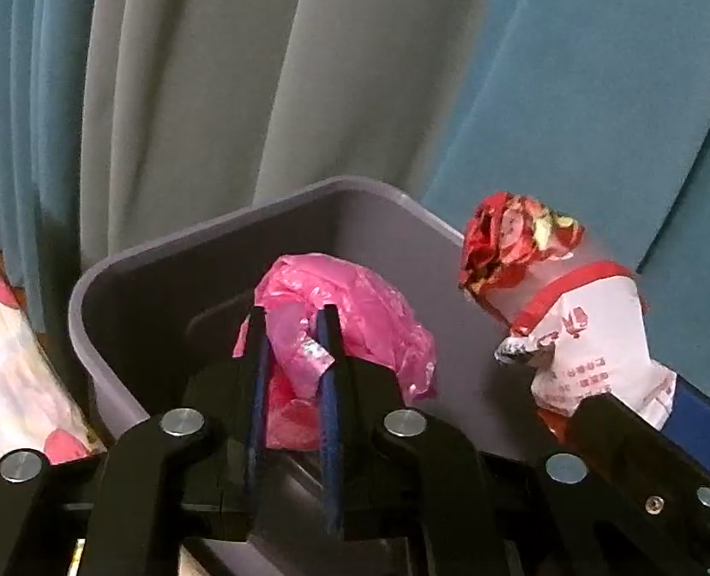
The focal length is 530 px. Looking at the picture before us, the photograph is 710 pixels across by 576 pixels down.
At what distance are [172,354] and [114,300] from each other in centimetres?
7.4

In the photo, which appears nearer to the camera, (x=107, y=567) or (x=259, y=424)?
(x=107, y=567)

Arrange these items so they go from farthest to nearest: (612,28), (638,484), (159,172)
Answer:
(159,172) → (612,28) → (638,484)

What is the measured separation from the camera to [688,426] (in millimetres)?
141

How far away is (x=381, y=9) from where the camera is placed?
265 mm

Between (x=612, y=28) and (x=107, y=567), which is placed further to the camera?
(x=612, y=28)

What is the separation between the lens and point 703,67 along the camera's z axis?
200 mm

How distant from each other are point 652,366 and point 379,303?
88 millimetres

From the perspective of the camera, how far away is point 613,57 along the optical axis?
22.5 centimetres

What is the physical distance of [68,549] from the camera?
66 millimetres

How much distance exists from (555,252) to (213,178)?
0.296 meters

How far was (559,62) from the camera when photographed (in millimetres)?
244

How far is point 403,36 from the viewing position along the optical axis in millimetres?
279

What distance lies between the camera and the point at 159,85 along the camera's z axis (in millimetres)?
341

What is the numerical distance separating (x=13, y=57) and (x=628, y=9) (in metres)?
0.679

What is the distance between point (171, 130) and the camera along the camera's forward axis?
364 millimetres

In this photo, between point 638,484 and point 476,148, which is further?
point 476,148

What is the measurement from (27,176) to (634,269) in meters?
0.688

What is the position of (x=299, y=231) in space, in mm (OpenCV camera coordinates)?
(-34, -35, 317)

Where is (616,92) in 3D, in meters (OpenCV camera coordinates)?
(0.139, -0.094, 0.233)

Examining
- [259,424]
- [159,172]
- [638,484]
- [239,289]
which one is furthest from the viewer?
[159,172]

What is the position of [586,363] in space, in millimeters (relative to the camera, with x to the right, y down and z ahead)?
(66, 24, 139)

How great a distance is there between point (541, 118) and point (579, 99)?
0.025 m
